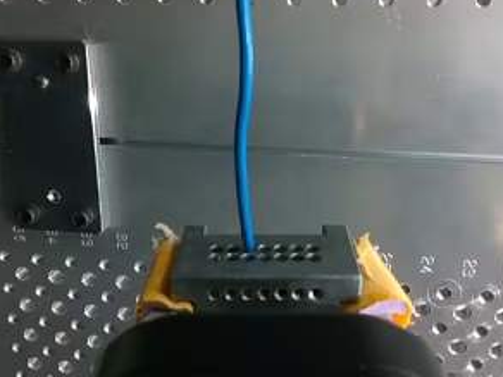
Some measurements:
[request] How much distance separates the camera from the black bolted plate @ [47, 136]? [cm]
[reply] 26.6
